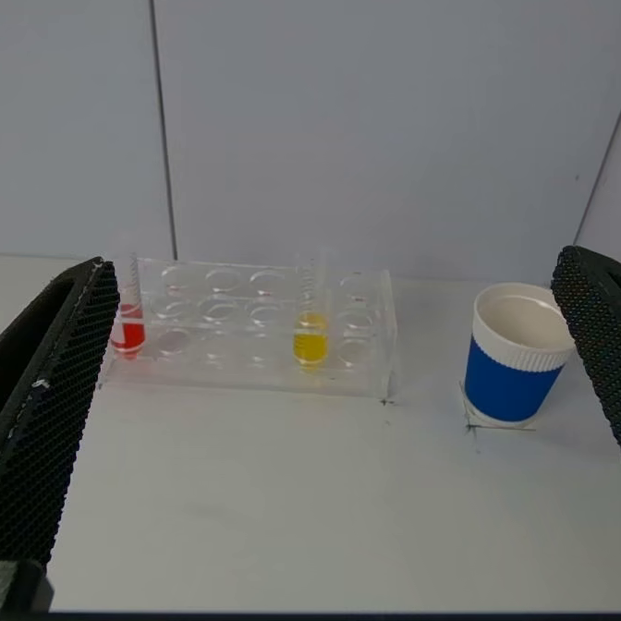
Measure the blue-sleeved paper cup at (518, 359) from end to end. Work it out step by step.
Real span ≈ 10.9 cm
Endpoints: (510, 426), (529, 284)
Span in the image = √((529 − 510)² + (426 − 284)²) = 143 px
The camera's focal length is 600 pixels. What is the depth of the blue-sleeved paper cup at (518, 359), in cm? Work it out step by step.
Depth = focal length × real span ÷ span in the image = 600 × 10.9 ÷ 143 = 45.7 cm
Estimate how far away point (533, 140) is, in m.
0.526
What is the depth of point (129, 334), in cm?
46.7
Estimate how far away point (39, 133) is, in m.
0.546
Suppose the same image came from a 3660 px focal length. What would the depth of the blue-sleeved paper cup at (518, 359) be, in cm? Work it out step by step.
Depth = focal length × real span ÷ span in the image = 3660 × 10.9 ÷ 143 = 279.0 cm
